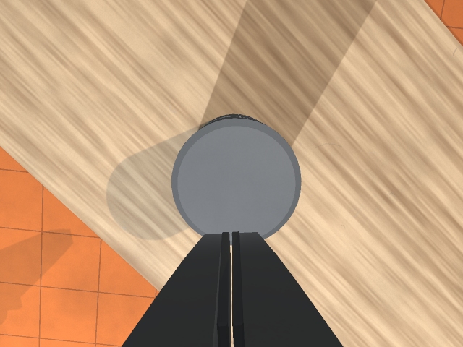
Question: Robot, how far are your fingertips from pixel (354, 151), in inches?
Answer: Pixel (354, 151) is 9.1 in away.

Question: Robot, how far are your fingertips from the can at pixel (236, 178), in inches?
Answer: The can at pixel (236, 178) is 3.8 in away.

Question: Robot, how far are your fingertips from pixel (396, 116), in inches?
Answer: Pixel (396, 116) is 9.8 in away.

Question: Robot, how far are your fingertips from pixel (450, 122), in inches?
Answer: Pixel (450, 122) is 10.9 in away.

